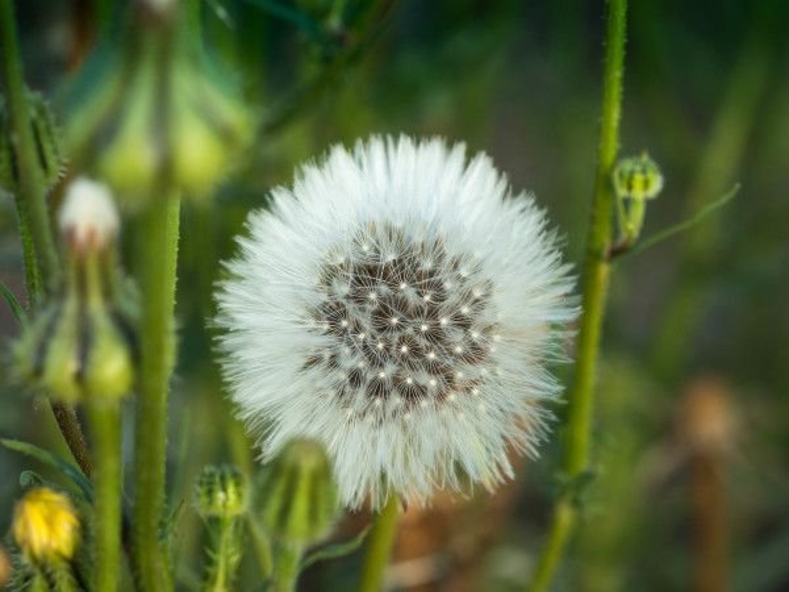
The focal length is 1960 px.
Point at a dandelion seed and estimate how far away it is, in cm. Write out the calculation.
Pixel: (399, 304)
Endpoints: (372, 141), (422, 501)
Apparent span = √((422 - 372)² + (501 - 141)²) = 363 px
True span ≈ 3.2 cm
Distance from the camera = focal length × true span / apparent span = 1960 × 3.2 / 363 = 17.3 cm
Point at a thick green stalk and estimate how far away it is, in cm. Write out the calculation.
Pixel: (154, 384)
Endpoints: (146, 590), (158, 199)
Apparent span = √((158 - 146)² + (590 - 199)²) = 391 px
True span ≈ 2.8 cm
Distance from the camera = focal length × true span / apparent span = 1960 × 2.8 / 391 = 14.0 cm
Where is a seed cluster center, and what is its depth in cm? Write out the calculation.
Pixel: (401, 322)
Endpoints: (318, 286), (493, 366)
Apparent span = √((493 - 318)² + (366 - 286)²) = 192 px
True span ≈ 1.7 cm
Distance from the camera = focal length × true span / apparent span = 1960 × 1.7 / 192 = 17.4 cm
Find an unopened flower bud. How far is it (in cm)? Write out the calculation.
Pixel: (82, 308)
Endpoints: (74, 400), (92, 182)
Apparent span = √((92 - 74)² + (400 - 182)²) = 219 px
True span ≈ 1.5 cm
Distance from the camera = focal length × true span / apparent span = 1960 × 1.5 / 219 = 13.4 cm
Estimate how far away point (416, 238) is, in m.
0.178
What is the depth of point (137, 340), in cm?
13.8
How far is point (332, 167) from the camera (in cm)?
17.2
